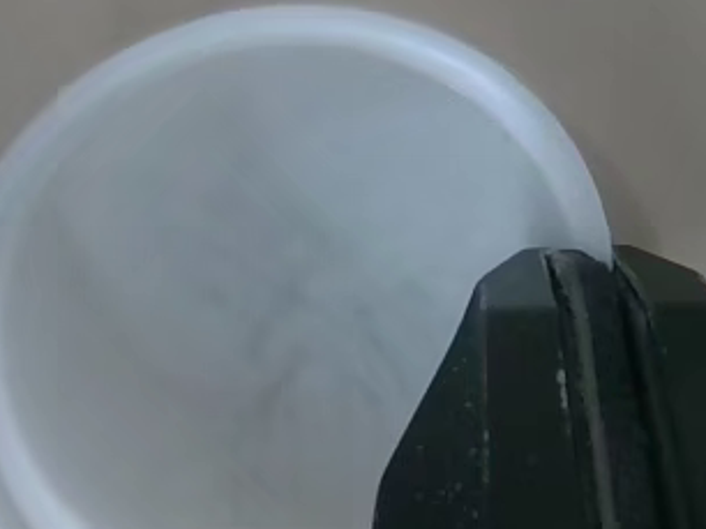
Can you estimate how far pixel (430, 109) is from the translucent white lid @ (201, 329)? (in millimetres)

35

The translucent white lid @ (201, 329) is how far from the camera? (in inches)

4.2

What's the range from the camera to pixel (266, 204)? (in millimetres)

103

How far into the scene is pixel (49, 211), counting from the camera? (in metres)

0.100

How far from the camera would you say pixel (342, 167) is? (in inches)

4.0

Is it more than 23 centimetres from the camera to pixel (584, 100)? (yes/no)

No

